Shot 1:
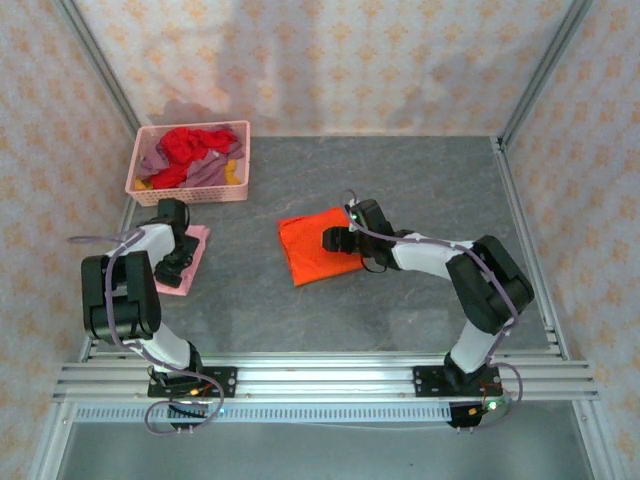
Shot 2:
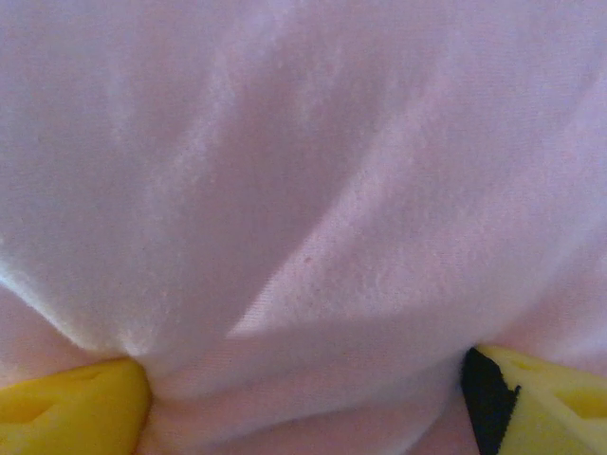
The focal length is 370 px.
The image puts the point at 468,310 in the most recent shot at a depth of 82 mm.
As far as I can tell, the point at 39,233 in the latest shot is 73 mm from the camera.
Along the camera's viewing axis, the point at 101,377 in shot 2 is 78 mm out.
